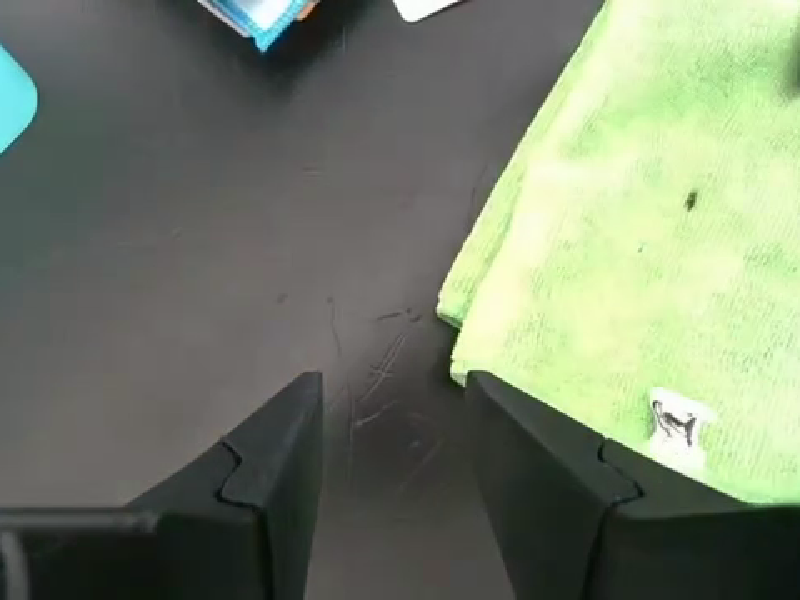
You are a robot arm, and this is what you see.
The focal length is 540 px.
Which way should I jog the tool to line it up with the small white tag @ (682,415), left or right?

The small white tag @ (682,415)? right.

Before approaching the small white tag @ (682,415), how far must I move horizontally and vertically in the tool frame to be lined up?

It's 5 inches right and 2 inches down.

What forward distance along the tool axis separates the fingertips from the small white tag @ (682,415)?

3 inches.

